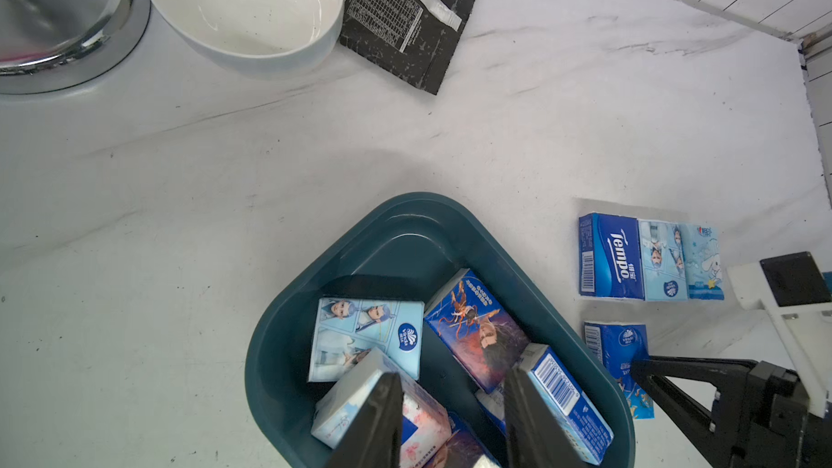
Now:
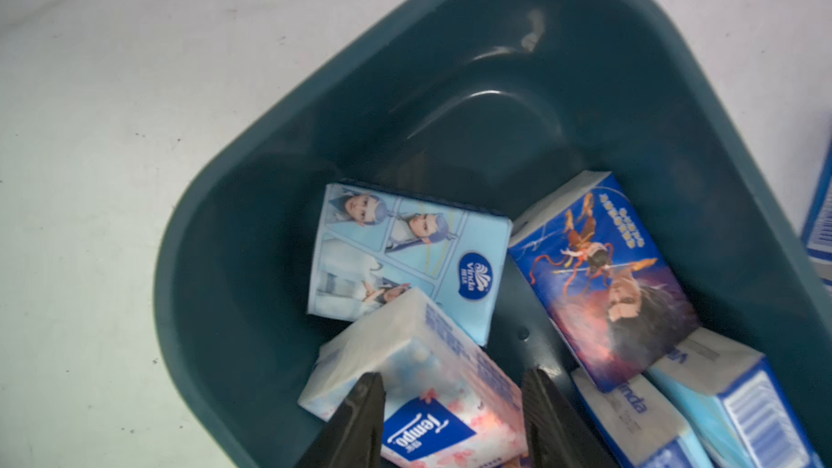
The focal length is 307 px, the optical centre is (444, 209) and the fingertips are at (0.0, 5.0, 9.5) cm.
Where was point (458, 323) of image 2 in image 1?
[401, 366]
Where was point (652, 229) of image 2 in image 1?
[495, 294]
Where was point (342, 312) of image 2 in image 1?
[330, 375]
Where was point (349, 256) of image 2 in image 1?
[334, 338]
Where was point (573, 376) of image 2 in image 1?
[475, 393]
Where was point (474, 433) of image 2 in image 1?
[416, 428]
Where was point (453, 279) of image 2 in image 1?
[395, 340]
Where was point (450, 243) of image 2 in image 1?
[392, 320]
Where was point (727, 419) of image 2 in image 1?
[537, 381]
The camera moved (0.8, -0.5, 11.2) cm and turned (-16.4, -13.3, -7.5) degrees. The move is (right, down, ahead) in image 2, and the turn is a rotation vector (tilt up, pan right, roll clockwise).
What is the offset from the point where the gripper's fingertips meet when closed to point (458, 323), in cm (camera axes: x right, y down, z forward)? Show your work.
In image 1: (401, 366)
Lens distortion: small, but non-square pixels can throw off triangulation
Estimated depth ≈ 12.0 cm
Right of the camera ≈ 0.6 cm
Down from the camera ≈ 4.2 cm
Offset = (right, down, depth) - fingertips = (0.6, 4.2, 12.0) - (0.0, 5.0, 9.5) = (0.6, -0.8, 2.5) cm
Would the fingertips close on that exact spot? no
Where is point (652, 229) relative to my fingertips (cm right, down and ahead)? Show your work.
In image 1: (495, 294)
Lens distortion: small
Corrected for the turn = (495, 294) rotated by (16.4, 13.3, 7.5) degrees = (563, 217)
Disparity in x = 563 - 652 = -89 px
Pixels from centre = 563 - 444 = 119 px
Depth = (focal length · move right - pixels from centre · move ahead) / disparity = (307 · 0.8 - 119 · 11.2) / (-89) = (245.6 - 1332.8) / (-89) = -1087.2 / (-89) = 12.2 cm
Right of the camera = (x - centre x) · depth / focal length = (652 - 444) · 12.2 / 307 = 8.3 cm
Down from the camera = (y - centre y) · depth / focal length = (229 - 209) · 12.2 / 307 = 0.8 cm
Offset = (right, down, depth) - fingertips = (8.3, 0.8, 12.2) - (0.0, 5.0, 9.5) = (8.3, -4.2, 2.7) cm
Would the fingertips close on that exact spot? no
